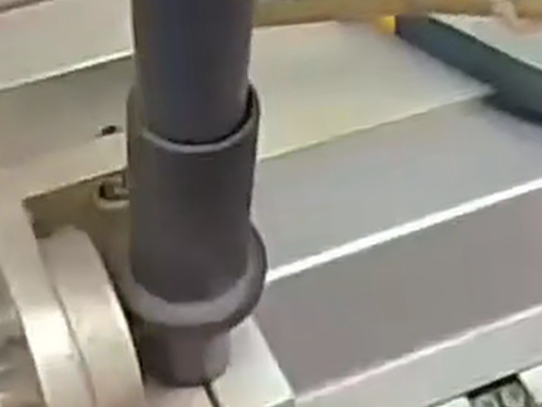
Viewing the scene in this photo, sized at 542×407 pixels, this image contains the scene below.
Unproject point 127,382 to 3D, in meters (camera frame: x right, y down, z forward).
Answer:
(-0.020, 0.024, 0.163)

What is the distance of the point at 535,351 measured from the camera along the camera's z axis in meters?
0.316

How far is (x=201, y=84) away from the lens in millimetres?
137

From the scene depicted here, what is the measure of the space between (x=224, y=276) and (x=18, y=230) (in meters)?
0.030

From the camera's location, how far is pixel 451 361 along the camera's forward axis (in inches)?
12.34

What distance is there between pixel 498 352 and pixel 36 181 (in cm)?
17.6

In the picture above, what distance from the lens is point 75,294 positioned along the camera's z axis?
0.161m

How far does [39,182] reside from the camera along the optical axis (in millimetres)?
173

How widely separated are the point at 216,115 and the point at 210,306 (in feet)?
0.116

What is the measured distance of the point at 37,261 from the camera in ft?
0.538

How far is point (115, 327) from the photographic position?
0.528 feet

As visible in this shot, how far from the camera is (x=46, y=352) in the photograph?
0.518 feet

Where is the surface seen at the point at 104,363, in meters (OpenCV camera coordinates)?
(-0.022, 0.021, 0.160)

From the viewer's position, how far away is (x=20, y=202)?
170 mm

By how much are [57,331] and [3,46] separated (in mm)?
41

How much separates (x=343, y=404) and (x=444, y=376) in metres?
0.029

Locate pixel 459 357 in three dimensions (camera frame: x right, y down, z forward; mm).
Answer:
(50, 40, 315)
